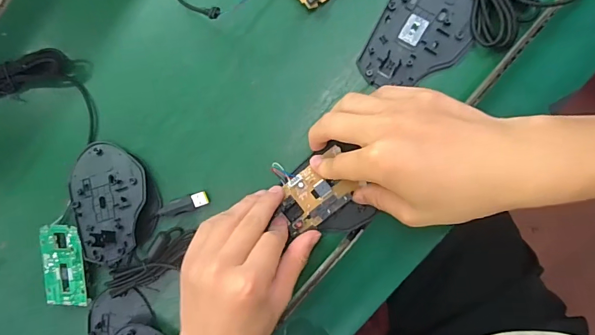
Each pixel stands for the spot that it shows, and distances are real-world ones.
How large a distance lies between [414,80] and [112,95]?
10.92 inches

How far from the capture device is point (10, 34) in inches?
15.57

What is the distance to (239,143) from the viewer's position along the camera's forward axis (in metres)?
0.359

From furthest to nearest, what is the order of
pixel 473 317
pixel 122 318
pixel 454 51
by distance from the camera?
pixel 473 317, pixel 122 318, pixel 454 51

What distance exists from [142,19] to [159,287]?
0.835 ft

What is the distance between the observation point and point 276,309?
0.981 ft

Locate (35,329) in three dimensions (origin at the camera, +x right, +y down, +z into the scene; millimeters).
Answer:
(-275, 169, 394)

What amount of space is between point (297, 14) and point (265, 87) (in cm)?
6.8

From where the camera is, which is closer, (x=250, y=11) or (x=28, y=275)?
(x=250, y=11)

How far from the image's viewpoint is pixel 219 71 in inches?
14.34

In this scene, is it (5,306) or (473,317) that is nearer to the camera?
(5,306)

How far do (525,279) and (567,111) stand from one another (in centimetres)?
65.0

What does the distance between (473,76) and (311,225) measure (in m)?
0.177

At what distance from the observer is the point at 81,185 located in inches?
14.42

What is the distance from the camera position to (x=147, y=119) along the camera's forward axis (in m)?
0.371

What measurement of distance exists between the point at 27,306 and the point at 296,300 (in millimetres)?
291

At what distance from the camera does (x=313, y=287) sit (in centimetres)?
34.6

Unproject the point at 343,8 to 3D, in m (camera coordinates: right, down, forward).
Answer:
(0.038, -0.135, 0.352)

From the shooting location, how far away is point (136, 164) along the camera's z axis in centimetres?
36.8

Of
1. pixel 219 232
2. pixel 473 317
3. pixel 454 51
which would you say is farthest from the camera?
pixel 473 317

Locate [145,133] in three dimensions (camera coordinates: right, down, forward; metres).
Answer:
(-0.145, -0.032, 0.371)

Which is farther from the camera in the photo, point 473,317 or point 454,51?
point 473,317

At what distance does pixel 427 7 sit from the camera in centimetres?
33.9
